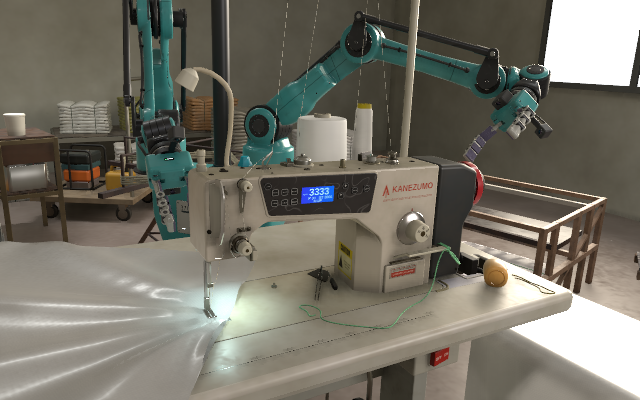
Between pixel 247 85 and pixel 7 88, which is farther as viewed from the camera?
pixel 247 85

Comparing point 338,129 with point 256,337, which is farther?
point 338,129

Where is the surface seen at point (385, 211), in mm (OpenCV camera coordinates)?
(110, 19, 863)

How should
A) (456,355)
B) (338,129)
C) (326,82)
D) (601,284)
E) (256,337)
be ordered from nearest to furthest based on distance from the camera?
(256,337) → (456,355) → (338,129) → (326,82) → (601,284)

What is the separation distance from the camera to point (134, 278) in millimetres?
910

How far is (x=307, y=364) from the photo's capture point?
68.6 cm

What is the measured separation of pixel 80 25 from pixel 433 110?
3.808 metres

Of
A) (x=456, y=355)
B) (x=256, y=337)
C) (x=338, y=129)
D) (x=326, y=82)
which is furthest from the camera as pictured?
(x=326, y=82)

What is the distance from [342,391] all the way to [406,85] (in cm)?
124.0

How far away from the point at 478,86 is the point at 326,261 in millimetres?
542

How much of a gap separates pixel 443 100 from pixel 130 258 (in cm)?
529.1

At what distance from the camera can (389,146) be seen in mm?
6829

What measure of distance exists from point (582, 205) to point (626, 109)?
6.320ft

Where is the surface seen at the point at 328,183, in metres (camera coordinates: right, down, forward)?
(0.013, -0.025, 0.791)

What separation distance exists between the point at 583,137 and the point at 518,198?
735 mm

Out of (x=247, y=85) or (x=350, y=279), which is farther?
(x=247, y=85)

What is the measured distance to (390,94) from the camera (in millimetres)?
6697

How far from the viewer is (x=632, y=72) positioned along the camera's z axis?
3.937 meters

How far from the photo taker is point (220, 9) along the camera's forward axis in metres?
1.473

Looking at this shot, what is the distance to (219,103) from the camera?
1.543 m

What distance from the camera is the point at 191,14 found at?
5.299 m

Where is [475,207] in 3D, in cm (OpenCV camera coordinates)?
(95.3, 4.6, 315.6)

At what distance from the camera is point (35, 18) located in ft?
15.305
